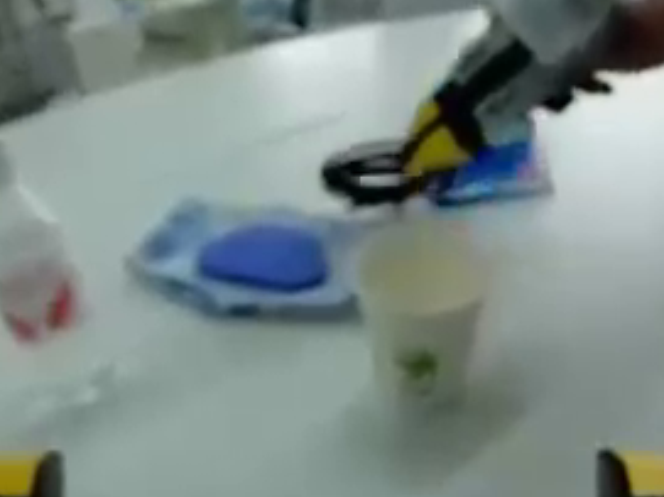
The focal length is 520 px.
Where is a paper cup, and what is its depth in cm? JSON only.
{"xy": [417, 268], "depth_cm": 28.7}
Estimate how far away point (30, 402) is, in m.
0.30
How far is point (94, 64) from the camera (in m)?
2.83
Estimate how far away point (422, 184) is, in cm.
38.3
